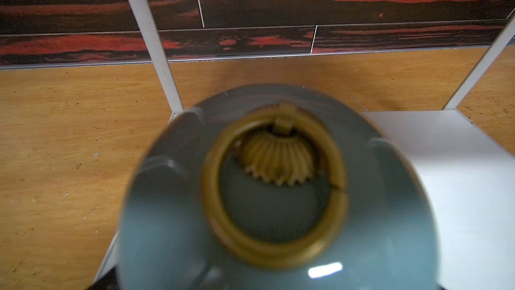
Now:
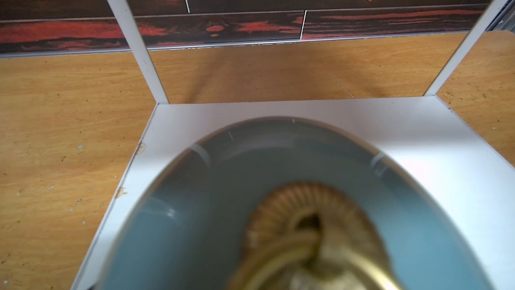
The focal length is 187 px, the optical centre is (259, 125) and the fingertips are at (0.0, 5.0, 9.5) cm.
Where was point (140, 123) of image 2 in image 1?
[154, 132]
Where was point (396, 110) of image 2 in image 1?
[414, 123]
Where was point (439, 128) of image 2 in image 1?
[462, 143]
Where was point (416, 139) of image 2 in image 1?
[440, 155]
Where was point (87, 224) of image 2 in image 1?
[99, 233]
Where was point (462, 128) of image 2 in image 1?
[487, 143]
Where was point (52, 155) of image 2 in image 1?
[68, 163]
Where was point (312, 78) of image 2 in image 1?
[324, 91]
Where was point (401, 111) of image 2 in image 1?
[419, 125]
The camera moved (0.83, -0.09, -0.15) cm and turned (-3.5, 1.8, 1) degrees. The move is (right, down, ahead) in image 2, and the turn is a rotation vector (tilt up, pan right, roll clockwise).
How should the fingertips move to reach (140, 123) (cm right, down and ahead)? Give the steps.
Match in image 1: (154, 132)
Lens distortion: small
Without the rotation = (154, 132) rotated by (3.5, -1.8, -1) degrees = (146, 123)
Shift in x = 146 - 140 = 6 px, too small to triangulate
Estimated depth: about 21.2 cm
Right of the camera = (x - centre x) * depth / focal length = (140 - 259) * 21.2 / 187 = -13.5 cm
Down from the camera = (y - centre y) * depth / focal length = (123 - 125) * 21.2 / 187 = -0.2 cm
From the fingertips = (right, down, depth) - fingertips = (-13.5, -0.2, 21.2) - (0.0, 5.0, 9.5) = (-13.5, -5.2, 11.7) cm
Would closing now pinch that exact spot? no
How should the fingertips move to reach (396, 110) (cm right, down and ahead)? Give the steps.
Match in image 1: (414, 123)
Lens distortion: small
Without the rotation = (414, 123) rotated by (3.5, -1.8, -1) degrees = (405, 109)
Shift in x = 405 - 396 = 9 px, too small to triangulate
Estimated depth: about 18.0 cm
Right of the camera = (x - centre x) * depth / focal length = (396 - 259) * 18.0 / 187 = 13.2 cm
Down from the camera = (y - centre y) * depth / focal length = (110 - 125) * 18.0 / 187 = -1.4 cm
From the fingertips = (right, down, depth) - fingertips = (13.2, -1.4, 18.0) - (0.0, 5.0, 9.5) = (13.2, -6.4, 8.5) cm
Would closing now pinch that exact spot? no
